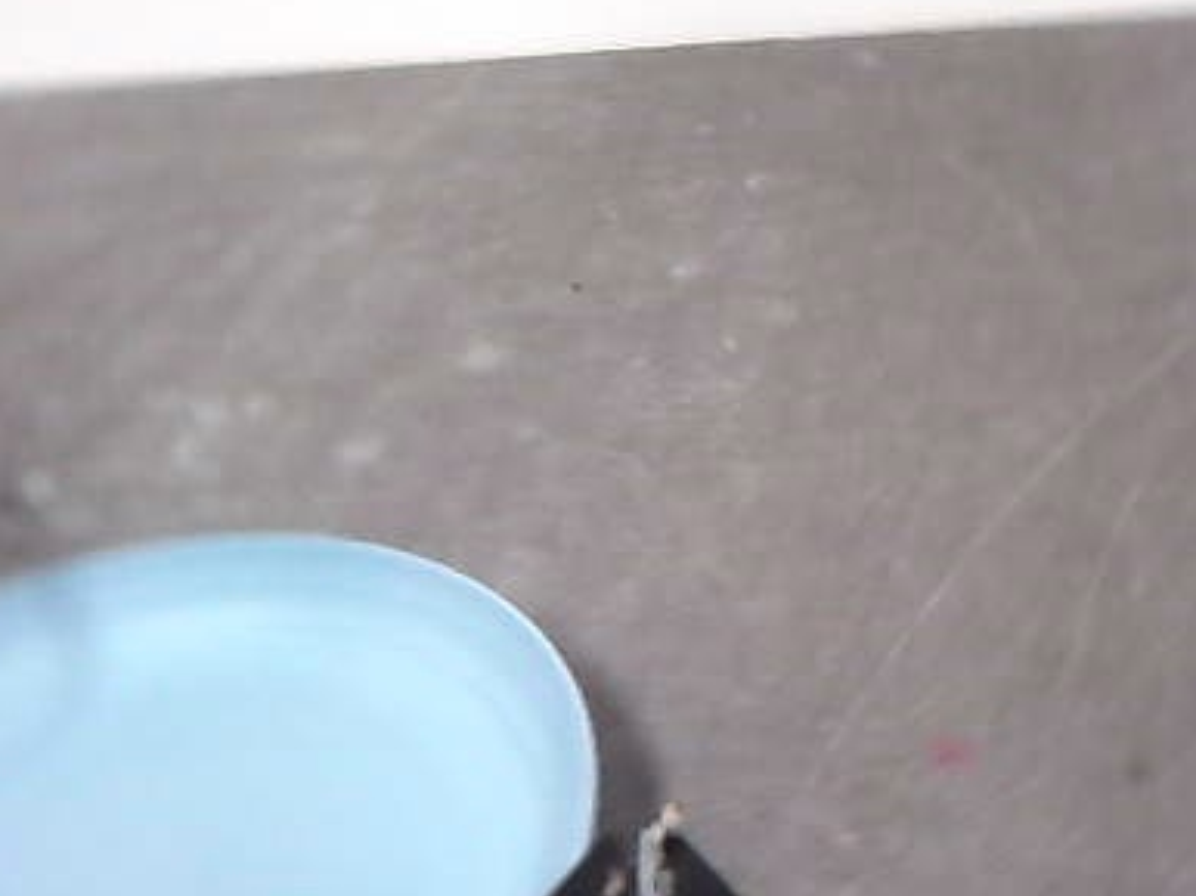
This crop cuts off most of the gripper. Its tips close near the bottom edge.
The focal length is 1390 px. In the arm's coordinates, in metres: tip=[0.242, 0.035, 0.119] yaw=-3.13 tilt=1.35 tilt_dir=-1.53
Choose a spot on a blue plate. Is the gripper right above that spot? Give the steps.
Blue plate: at (91, 882)
Spot straight below the gripper: below the image
Offset right in the image ≈ -0.131 m
Offset up in the image ≈ 0.118 m
Image right, in the arm's axes = (cos(yaw), sin(yaw)) = (cos(-3.13), sin(-3.13)) = (-1.000, -0.012)
Image up, in the arm's axes = (-sin(yaw), cos(yaw)) = (0.012, -1.000)
Move = offset right × image right + offset up × image up = -0.131 × (-1.000, -0.012) + 0.118 × (0.012, -1.000) = (0.132, -0.116) m
Target = tip + move = (0.242, 0.035) + (0.132, -0.116) = (0.374, -0.081) m
Length of the move = √(0.132² + (-0.116)²) = 0.176 m
Lined up (within 0.02 m)? 0.176 ≥ 0.02, so no
